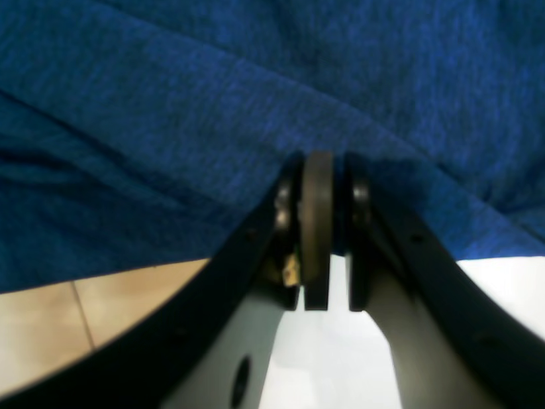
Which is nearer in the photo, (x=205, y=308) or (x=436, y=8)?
(x=205, y=308)

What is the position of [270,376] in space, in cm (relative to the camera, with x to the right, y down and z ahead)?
(0.0, 7.5, 15.9)

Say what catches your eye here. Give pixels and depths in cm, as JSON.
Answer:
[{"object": "t-shirt", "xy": [238, 71], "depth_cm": 12.4}]

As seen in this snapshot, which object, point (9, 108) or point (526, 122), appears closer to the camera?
point (526, 122)

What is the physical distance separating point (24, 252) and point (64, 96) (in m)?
0.067

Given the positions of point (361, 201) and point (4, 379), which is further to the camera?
point (4, 379)

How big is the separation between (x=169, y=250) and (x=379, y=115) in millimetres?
94

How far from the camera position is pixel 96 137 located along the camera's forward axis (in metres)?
0.138

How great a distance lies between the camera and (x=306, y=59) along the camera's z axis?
0.119m

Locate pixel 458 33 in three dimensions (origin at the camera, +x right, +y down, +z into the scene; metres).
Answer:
(0.057, -0.053, 0.105)

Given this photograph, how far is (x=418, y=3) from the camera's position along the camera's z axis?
10.5 centimetres

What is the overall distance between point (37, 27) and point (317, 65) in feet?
0.307

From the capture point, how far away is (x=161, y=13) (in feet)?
0.409

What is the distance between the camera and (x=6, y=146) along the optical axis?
0.485ft

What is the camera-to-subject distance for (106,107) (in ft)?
0.441

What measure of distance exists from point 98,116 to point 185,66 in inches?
1.40

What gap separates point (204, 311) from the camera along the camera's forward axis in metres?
0.065

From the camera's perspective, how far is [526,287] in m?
0.123
